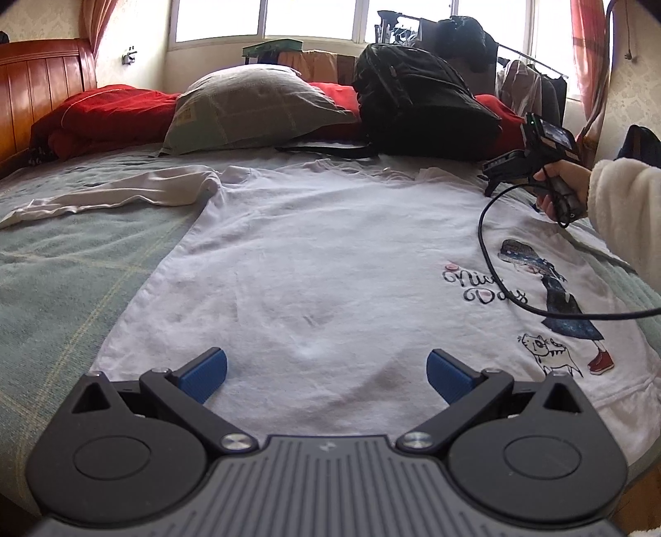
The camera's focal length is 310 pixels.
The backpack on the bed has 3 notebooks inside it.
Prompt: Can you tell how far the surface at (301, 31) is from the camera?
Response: 187.6 centimeters

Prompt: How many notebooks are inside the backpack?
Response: There are 3 notebooks inside the backpack.

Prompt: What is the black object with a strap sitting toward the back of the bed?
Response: It is a backpack.

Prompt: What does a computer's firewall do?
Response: It monitors network traffic and blocks connections that its rules do not allow.

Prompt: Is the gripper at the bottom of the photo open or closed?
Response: It is open.

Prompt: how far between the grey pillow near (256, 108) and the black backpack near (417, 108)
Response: 35.1 centimeters

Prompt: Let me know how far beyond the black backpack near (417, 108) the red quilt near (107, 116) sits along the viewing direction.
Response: 8.6 centimeters

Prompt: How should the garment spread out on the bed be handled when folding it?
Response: Grip the edges and fold gently.

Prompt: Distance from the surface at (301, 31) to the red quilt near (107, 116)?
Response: 200.2 centimeters

